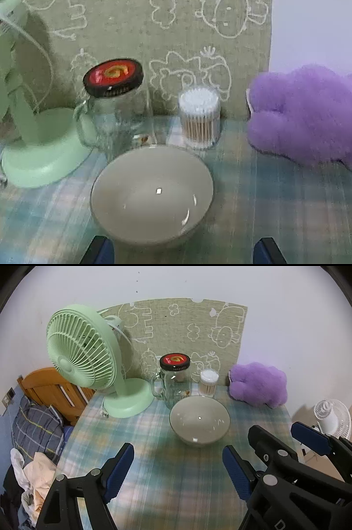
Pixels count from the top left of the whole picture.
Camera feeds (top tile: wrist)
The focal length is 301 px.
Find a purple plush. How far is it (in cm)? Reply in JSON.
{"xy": [322, 115], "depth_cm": 34.6}
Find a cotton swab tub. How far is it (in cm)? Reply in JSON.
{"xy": [199, 115], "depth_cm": 38.5}
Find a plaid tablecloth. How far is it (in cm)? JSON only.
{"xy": [306, 223], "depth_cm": 33.6}
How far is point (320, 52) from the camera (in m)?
0.368
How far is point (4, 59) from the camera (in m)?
0.326
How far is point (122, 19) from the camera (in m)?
0.386
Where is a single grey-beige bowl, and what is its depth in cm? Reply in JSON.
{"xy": [152, 197], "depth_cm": 34.6}
